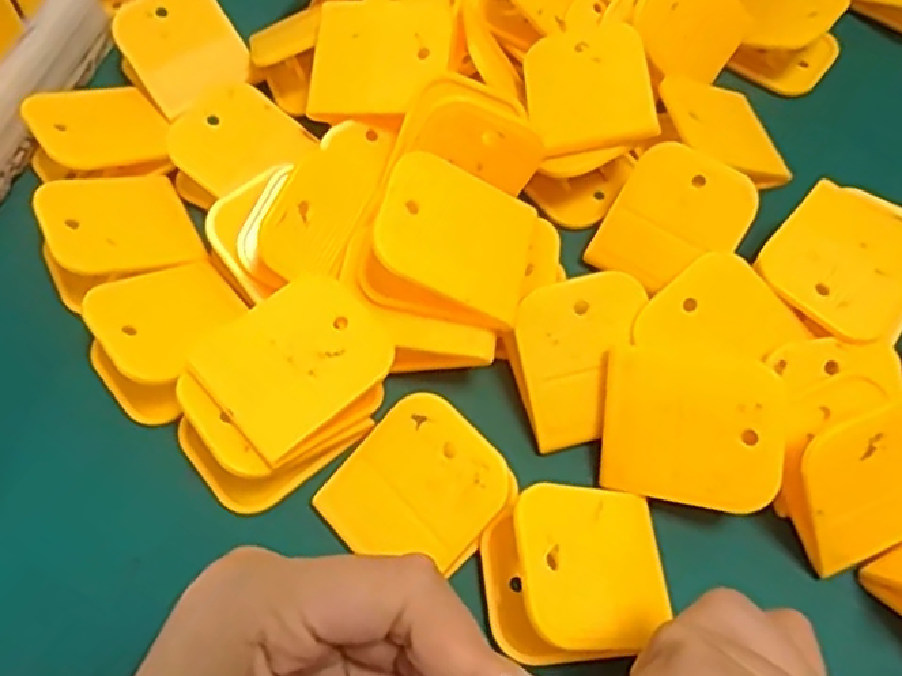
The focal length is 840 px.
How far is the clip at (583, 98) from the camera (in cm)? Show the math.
Edge pixels: (571, 28), (603, 164)
Physical size: about 5.5 cm
Apparent size = sqrt((603 - 571)^2 + (164 - 28)^2) = 140 px
Distance from the camera = focal length * physical size / apparent size = 840 * 5.5 / 140 = 33.0 cm
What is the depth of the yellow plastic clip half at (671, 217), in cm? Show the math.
Edge pixels: (726, 165), (649, 294)
Physical size: about 5.6 cm
Apparent size = sqrt((726 - 649)^2 + (294 - 165)^2) = 150 px
Distance from the camera = focal length * physical size / apparent size = 840 * 5.6 / 150 = 31.4 cm
